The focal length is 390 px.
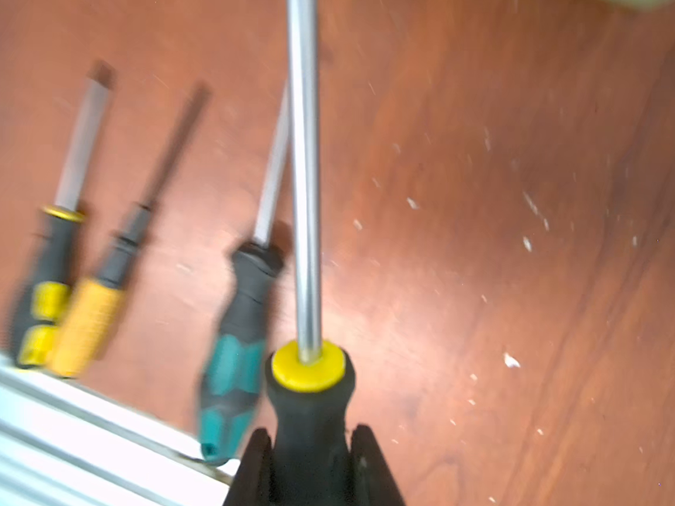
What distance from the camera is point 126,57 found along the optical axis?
19.5cm

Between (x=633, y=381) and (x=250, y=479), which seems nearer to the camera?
(x=250, y=479)

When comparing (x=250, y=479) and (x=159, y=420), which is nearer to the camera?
(x=250, y=479)

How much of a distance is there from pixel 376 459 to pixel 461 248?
136 mm

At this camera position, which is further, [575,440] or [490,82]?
[575,440]

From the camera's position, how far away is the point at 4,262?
22.0 cm

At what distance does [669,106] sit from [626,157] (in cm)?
2.7

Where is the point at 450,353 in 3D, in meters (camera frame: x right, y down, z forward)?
(0.058, 0.048, 0.212)

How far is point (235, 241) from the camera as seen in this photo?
208 millimetres

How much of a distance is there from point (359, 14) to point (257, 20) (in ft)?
0.165

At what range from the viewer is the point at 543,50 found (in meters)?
0.182

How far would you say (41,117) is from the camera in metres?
0.203

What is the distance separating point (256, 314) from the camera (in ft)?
0.633

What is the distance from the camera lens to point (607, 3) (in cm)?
17.7

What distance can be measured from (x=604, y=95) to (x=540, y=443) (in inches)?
6.49

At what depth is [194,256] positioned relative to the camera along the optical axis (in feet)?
0.692

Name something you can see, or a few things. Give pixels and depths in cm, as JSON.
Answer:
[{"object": "screwdriver", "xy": [304, 156], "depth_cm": 6.6}]

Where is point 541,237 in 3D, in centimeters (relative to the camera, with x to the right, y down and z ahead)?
(9.9, -0.8, 19.8)
